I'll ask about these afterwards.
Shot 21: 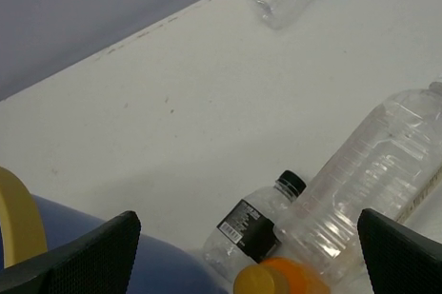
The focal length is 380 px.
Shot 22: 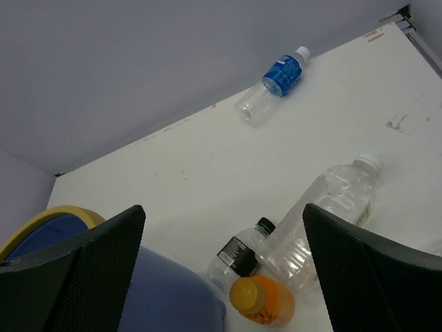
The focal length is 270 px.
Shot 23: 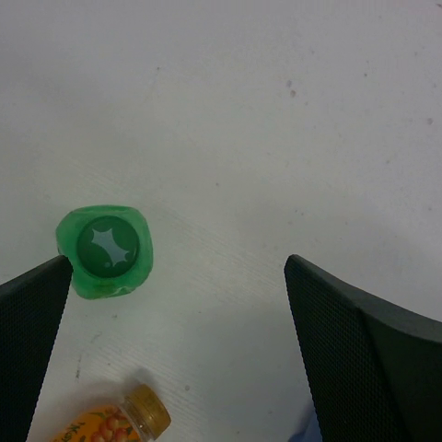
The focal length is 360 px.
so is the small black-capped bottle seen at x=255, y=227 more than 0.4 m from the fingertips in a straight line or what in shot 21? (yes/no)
No.
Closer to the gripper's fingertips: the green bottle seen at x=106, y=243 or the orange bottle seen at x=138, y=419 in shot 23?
The green bottle.
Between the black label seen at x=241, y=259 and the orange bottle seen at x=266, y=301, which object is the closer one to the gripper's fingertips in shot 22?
The orange bottle.
